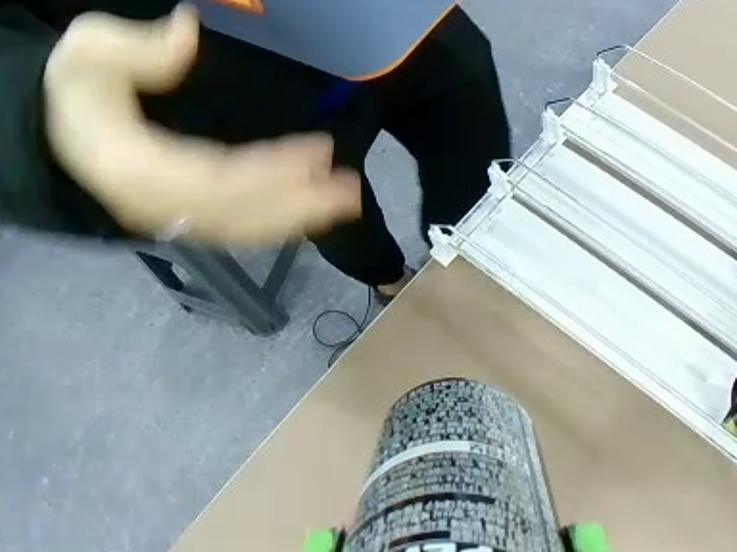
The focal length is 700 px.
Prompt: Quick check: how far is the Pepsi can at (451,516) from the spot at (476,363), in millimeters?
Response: 445 millimeters.

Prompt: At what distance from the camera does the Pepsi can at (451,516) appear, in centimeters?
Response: 11.5 centimeters.

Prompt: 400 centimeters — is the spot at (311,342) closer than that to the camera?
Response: Yep.

